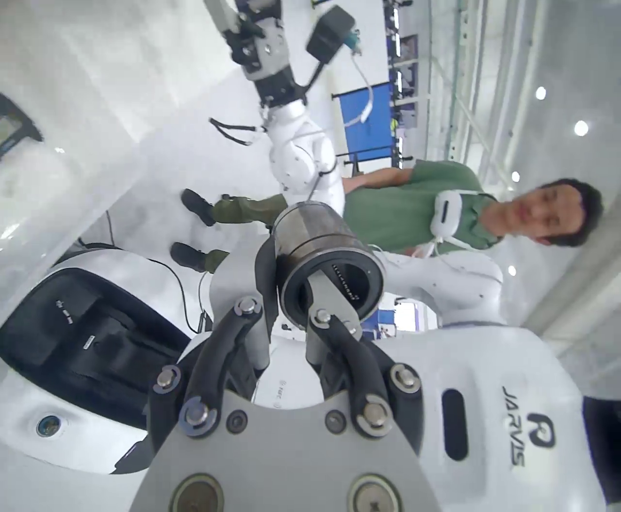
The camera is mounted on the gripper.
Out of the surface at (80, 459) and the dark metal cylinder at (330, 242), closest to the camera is the dark metal cylinder at (330, 242).
